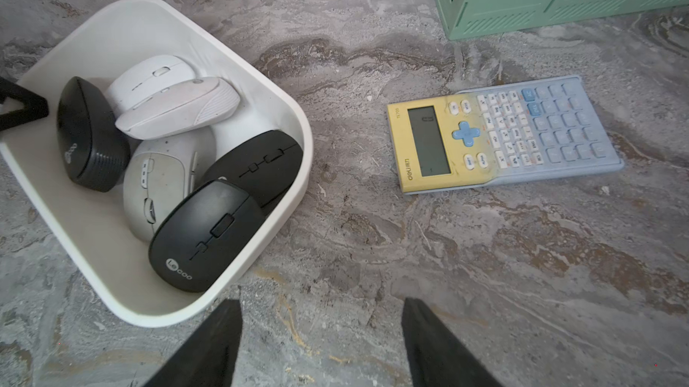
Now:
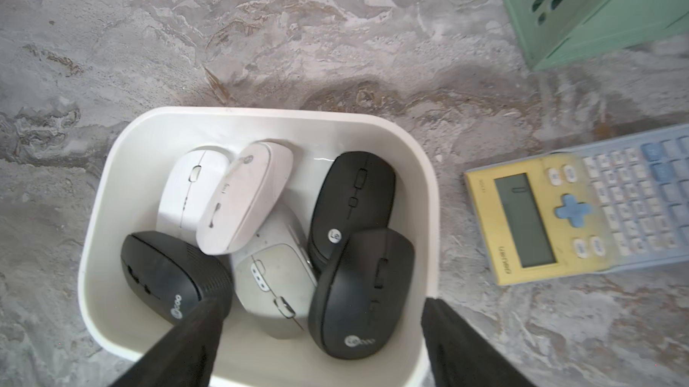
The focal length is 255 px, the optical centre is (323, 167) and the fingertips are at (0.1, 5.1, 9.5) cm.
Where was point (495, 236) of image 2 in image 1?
[403, 152]
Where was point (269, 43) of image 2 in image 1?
[245, 6]
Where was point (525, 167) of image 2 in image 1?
[433, 101]
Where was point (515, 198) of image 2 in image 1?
[424, 125]
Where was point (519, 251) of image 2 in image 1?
[421, 164]
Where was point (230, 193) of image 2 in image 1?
[164, 94]
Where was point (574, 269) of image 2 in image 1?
[464, 178]
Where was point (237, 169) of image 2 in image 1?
[185, 82]
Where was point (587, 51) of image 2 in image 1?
[487, 25]
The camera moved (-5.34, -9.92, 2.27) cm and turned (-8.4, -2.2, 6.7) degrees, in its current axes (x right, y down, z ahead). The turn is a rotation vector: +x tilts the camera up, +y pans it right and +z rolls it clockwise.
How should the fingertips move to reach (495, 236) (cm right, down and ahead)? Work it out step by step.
Match in image 1: (403, 152)
Lens distortion: small
Without the rotation = (403, 152) rotated by (8.4, 2.2, -6.7) degrees = (411, 103)
Shift in y = 103 - 236 = -133 px
Pixels from centre = 103 - 167 = -64 px
Depth = (focal length * move down - pixels from centre * move ahead) / shift = (255 * (-9.92) - (-64) * 2.27) / (-133) = (-2529.6 - (-145.28)) / (-133) = -2384.32 / (-133) = 17.9 cm
Right of the camera: about 12.1 cm
Down from the camera: about 4.6 cm
Offset = (right, down, depth) - fingertips = (12.1, 4.6, 17.9) - (0.1, 5.1, 9.5) = (12.0, -0.5, 8.4) cm
Would the fingertips close on that exact spot? no
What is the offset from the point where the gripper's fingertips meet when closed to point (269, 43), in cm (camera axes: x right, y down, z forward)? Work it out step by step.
Match in image 1: (245, 6)
Lens distortion: small, but non-square pixels can throw off triangulation
Depth by eye: about 27.4 cm
Right of the camera: about -5.8 cm
Down from the camera: about -12.4 cm
Offset = (right, down, depth) - fingertips = (-5.8, -12.4, 27.4) - (0.1, 5.1, 9.5) = (-5.9, -17.5, 17.9) cm
Would the fingertips close on that exact spot? no
